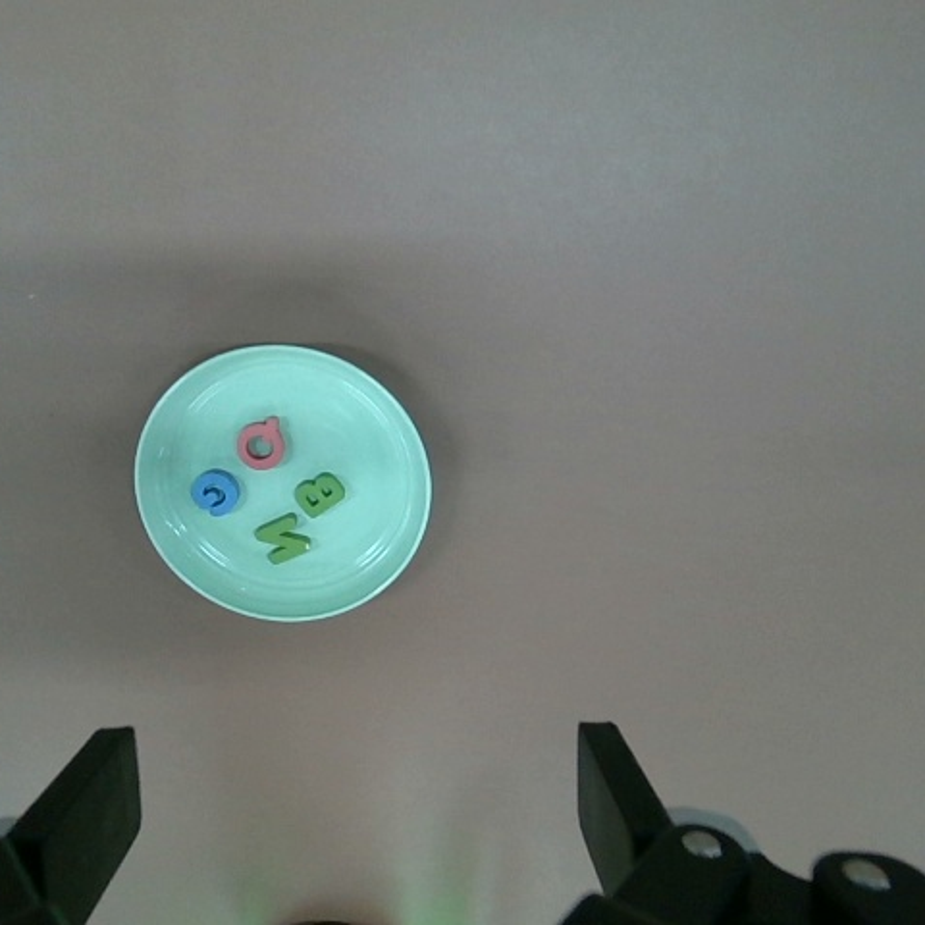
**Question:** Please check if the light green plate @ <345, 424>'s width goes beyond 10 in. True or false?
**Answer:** false

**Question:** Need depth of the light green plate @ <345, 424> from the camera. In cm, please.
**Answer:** 50.8 cm

